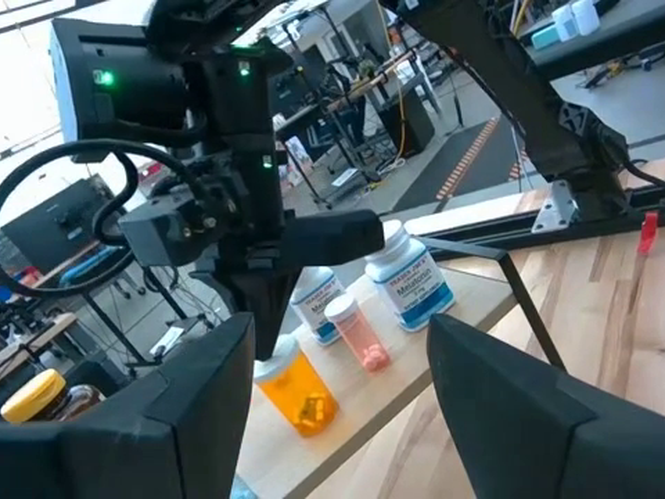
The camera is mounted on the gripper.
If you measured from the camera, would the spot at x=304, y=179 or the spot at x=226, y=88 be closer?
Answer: Closer: the spot at x=226, y=88
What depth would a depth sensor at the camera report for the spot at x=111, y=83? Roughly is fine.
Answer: Close to 10 in.
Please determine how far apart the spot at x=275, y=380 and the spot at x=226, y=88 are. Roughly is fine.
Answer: The distance is about 8 in.
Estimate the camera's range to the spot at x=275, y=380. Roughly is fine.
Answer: Roughly 13 in.
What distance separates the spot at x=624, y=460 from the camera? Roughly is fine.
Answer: 2 in from the camera.
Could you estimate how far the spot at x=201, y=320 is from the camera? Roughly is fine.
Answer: Estimated at 134 in.
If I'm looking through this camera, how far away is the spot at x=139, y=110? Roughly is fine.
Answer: 10 in.
